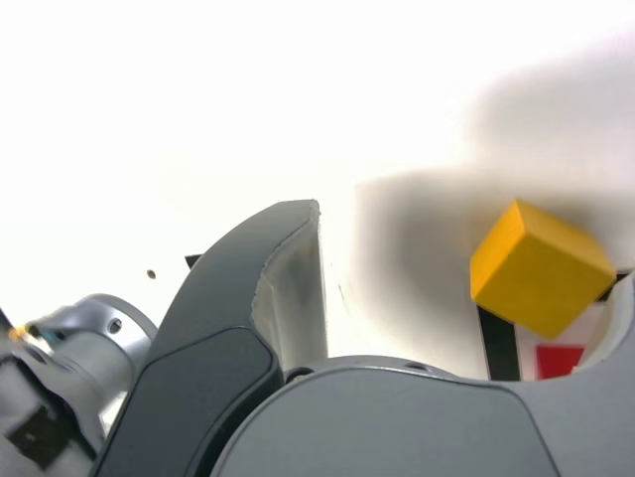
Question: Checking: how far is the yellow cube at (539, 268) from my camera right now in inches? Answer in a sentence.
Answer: The yellow cube at (539, 268) has a depth from the camera of 6.3 inches.

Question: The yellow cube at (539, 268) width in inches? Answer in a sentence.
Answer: The yellow cube at (539, 268) is roughly 2.1 inches across.

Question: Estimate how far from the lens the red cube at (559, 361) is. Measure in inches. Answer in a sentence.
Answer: Judging by eye, the red cube at (559, 361) is 8.5 inches from the camera.

